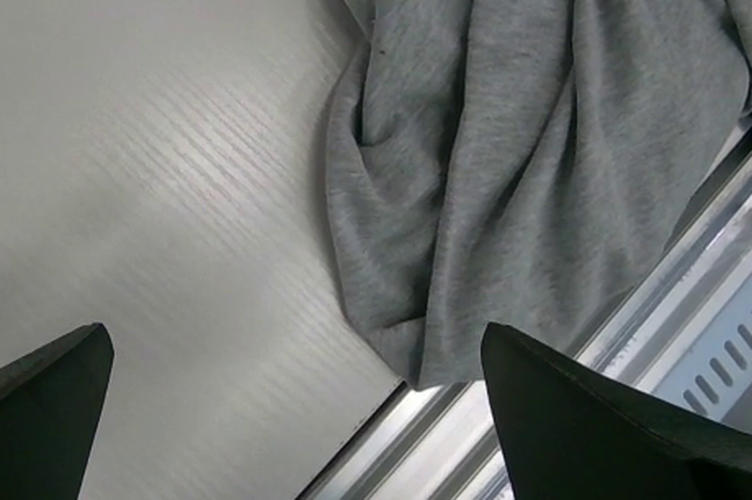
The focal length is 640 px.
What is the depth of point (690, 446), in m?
0.078
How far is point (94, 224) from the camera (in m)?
0.231
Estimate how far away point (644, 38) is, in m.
0.229
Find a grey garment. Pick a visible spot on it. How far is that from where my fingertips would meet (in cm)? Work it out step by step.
Where the fingertips would meet: pixel (294, 339), depth: about 14.9 cm
Grey garment: pixel (553, 74), depth: about 23.2 cm
Ahead = object depth - fingertip depth = 23.2 - 14.9 = 8.3 cm
Right of the fingertips: about 9.3 cm
Down from the fingertips: about -8.7 cm
Total distance = sqrt(ahead^2 + right^2 + down^2) = sqrt(8.3^2 + 9.3^2 + (-8.7)^2) = 15.2 cm
